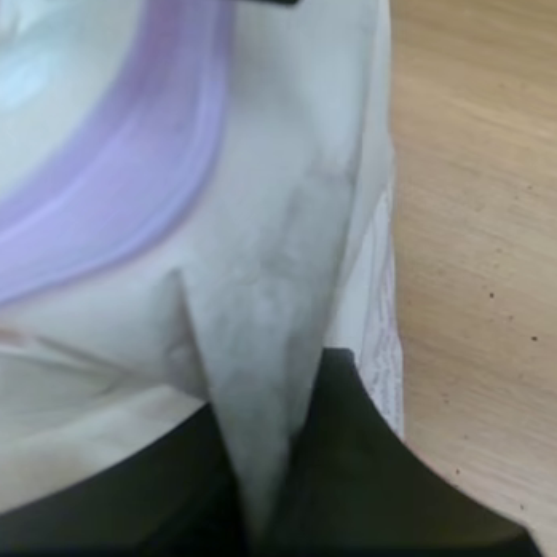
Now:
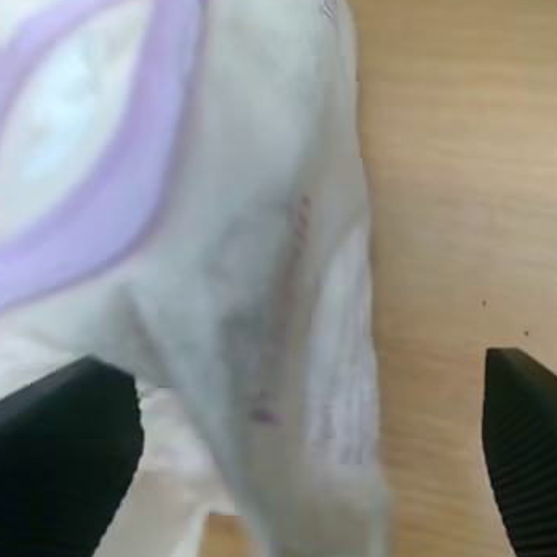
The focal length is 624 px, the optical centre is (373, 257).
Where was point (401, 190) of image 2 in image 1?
[415, 148]
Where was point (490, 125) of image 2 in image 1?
[528, 97]
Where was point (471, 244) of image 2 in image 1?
[486, 225]
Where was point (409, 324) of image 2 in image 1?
[399, 302]
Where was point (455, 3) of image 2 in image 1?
out of view
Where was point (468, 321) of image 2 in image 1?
[469, 312]
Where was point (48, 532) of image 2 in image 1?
on the gripper
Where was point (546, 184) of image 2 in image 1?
out of view
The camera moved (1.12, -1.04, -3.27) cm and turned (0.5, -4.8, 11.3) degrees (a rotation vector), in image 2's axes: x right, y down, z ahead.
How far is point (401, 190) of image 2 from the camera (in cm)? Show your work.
Same point in image 1: (415, 148)
Lens distortion: small
Corrected for the turn = (415, 148) rotated by (-0.5, 4.8, -11.3) degrees = (446, 141)
Parallax in y = 141 − 190 = -49 px
Pixels from centre = 141 − 257 = -116 px
Depth = (focal length × move down − pixels from centre × move ahead) / parallax = (624 × (-1.04) − (-116) × (-3.27)) / (-49) = (-648.96 − 379.32) / (-49) = -1028.28 / (-49) = 21.0 cm
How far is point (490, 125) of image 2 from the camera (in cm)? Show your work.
Same point in image 1: (528, 97)
Lens distortion: small
Corrected for the turn = (528, 97) rotated by (-0.5, 4.8, -11.3) degrees = (549, 66)
Parallax in x = 549 − 490 = 59 px
Pixels from centre = 549 − 373 = 176 px
Depth = (focal length × move right − pixels from centre × move ahead) / parallax = (624 × 1.12 − 176 × (-3.27)) / 59 = (698.88 − (-575.52)) / 59 = 1274.4 / 59 = 21.6 cm
